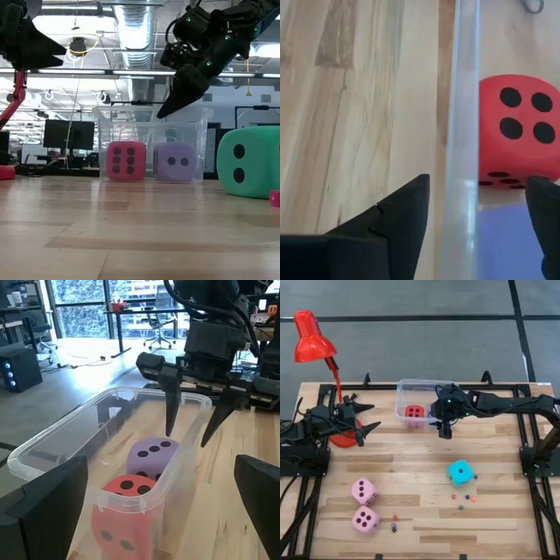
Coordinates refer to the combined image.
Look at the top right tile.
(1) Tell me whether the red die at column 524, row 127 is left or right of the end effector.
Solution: right
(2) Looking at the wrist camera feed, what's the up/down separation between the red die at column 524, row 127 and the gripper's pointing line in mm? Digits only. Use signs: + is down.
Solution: -1
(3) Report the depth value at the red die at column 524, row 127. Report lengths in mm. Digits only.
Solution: 180
